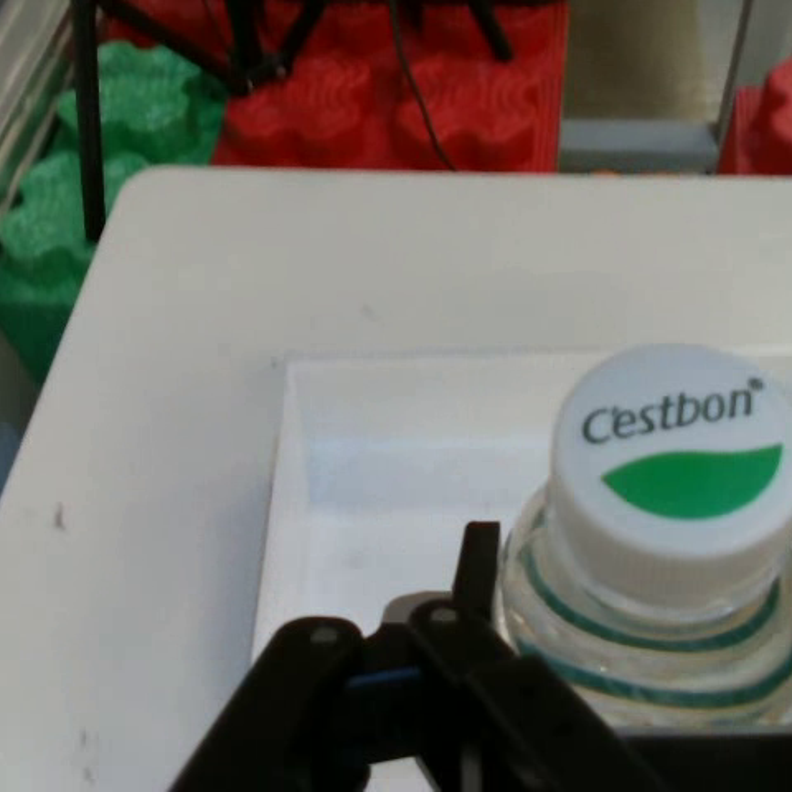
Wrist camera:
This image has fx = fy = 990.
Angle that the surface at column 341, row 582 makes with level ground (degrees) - 1°
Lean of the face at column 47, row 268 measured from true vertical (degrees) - 15°
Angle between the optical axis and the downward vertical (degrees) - 36°
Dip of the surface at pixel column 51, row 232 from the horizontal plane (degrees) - 4°
